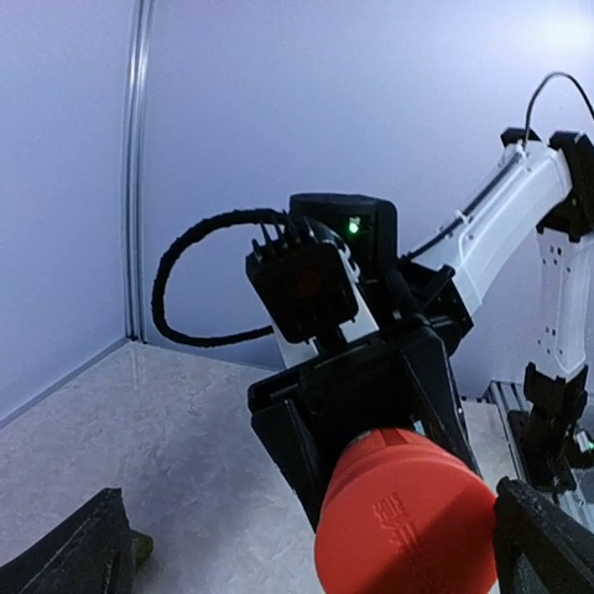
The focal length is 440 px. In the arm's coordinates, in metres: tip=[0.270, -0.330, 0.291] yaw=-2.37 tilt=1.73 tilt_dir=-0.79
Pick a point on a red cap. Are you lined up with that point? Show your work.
Red cap: at (407, 514)
Spot straight below the gripper: (308, 546)
Gap right in the picture: about 0.025 m
Gap up in the picture: about 0.004 m
Picture right, in the arm's axes = (cos(yaw), sin(yaw)) = (cos(-2.37), sin(-2.37)) = (-0.717, -0.697)
Picture up, in the arm's axes = (-sin(yaw), cos(yaw)) = (0.697, -0.717)
Move = gap right * picture right + gap up * picture up = 0.025 * (-0.717, -0.697) + 0.004 * (0.697, -0.717) = (-0.015, -0.020) m
Goal = tip + move = (0.270, -0.330) + (-0.015, -0.020) = (0.255, -0.350) m
Length of the move = sqrt((-0.015)^2 + (-0.020)^2) = 0.025 m
Lined up (within 0.02 m)? 0.025 >= 0.02, so no
